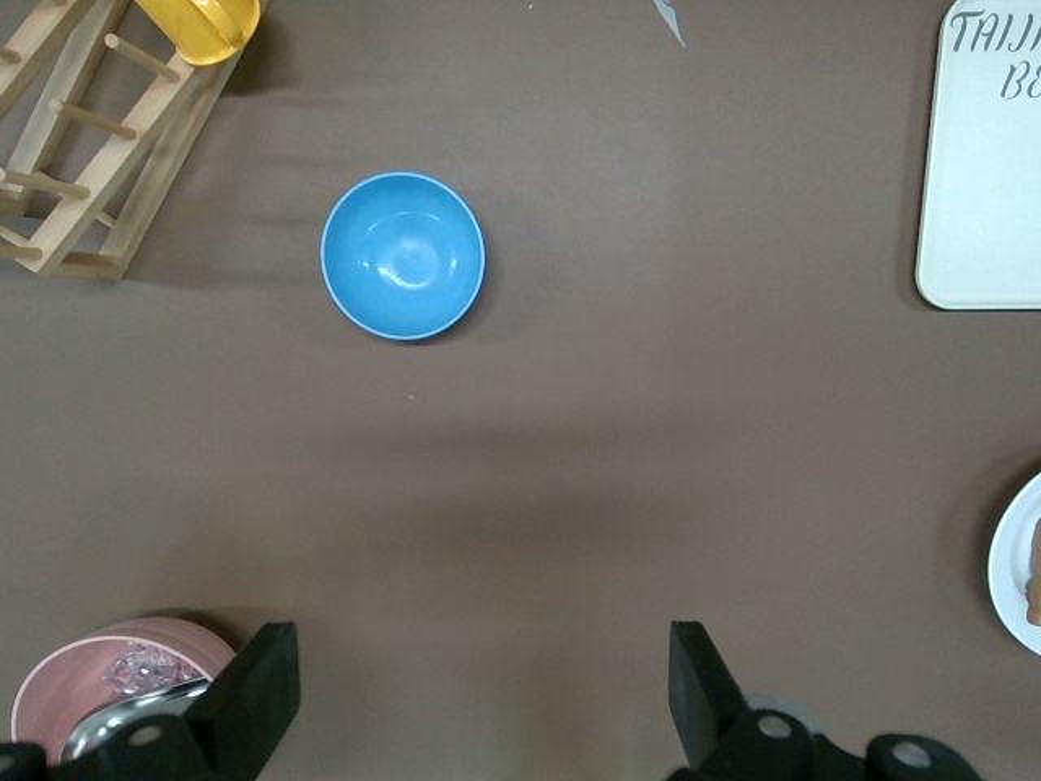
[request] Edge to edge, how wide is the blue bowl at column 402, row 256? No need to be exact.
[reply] I'd put it at 13 centimeters.
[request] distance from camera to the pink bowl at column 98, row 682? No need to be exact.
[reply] It's 60 centimeters away.
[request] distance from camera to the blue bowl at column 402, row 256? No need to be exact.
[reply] Approximately 55 centimeters.
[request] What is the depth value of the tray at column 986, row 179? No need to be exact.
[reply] That's 55 centimeters.
